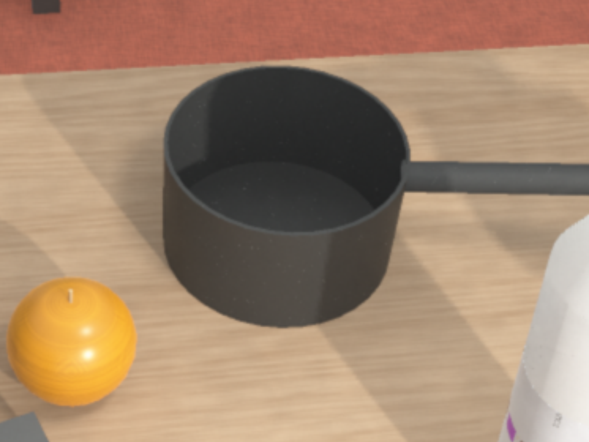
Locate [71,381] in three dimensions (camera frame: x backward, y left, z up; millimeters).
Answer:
(-1041, 139, -100)

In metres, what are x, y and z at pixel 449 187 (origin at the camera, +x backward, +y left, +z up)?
(-1.131, -0.105, 0.023)

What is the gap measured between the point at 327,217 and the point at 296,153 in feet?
0.199

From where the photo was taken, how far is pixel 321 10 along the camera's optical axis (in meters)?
2.753

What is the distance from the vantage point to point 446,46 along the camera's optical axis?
2.713 m

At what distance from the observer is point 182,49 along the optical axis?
2.653m

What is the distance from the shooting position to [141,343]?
1.130 metres

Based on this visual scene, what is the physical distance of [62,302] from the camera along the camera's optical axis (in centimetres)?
104.7

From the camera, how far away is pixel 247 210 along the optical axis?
48.05 inches

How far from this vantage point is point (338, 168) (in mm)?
1245

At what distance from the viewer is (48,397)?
1.055m

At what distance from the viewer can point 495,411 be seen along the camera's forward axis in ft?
3.659

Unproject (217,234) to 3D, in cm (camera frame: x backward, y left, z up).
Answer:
(-109.9, 5.1, -0.9)
